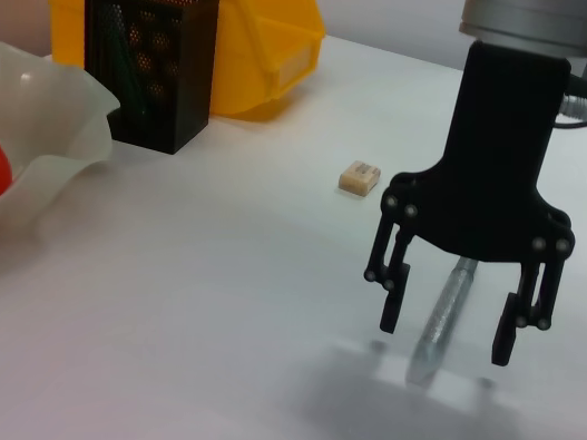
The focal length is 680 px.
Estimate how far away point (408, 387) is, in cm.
33.5
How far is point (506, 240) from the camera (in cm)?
28.1
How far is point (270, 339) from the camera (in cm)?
34.7
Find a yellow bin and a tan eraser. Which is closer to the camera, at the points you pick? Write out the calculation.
Yellow bin: at (275, 5), depth ≈ 63.9 cm
Tan eraser: at (359, 178), depth ≈ 49.6 cm
Comparison: 49.6 < 63.9
Answer: tan eraser
